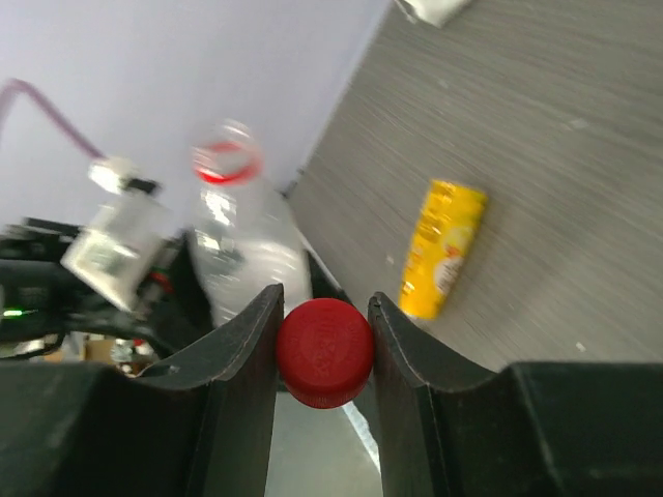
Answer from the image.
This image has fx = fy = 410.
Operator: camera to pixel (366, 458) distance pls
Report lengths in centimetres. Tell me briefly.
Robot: Pixel (366, 458) is at a depth of 58.6 centimetres.
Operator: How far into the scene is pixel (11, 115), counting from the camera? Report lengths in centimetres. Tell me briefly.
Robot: From where the picture was taken, pixel (11, 115) is about 62.3 centimetres away.
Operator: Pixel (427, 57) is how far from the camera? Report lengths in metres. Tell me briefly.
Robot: The distance from the camera to pixel (427, 57) is 0.625 metres.
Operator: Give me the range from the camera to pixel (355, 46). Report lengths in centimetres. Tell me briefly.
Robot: The distance from the camera to pixel (355, 46) is 80.4 centimetres.
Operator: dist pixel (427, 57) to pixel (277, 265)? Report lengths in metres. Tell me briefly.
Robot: The actual distance between pixel (427, 57) and pixel (277, 265) is close to 0.533 metres.
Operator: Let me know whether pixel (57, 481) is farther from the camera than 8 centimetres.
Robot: no
